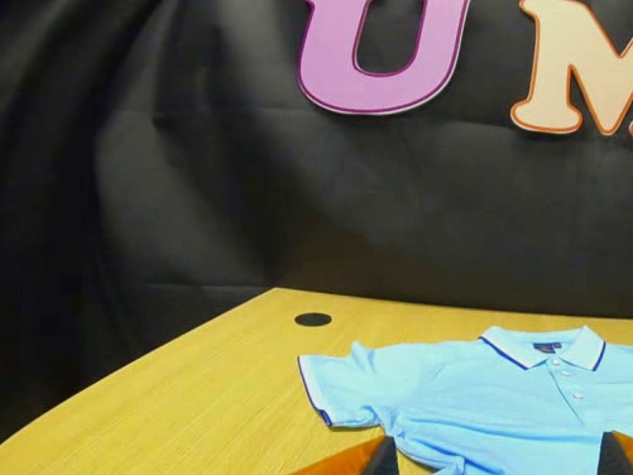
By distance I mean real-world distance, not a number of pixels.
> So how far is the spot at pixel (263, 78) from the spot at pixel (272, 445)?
62.5 cm.
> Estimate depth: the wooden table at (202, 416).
31.3 cm.
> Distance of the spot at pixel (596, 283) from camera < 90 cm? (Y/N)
Y.
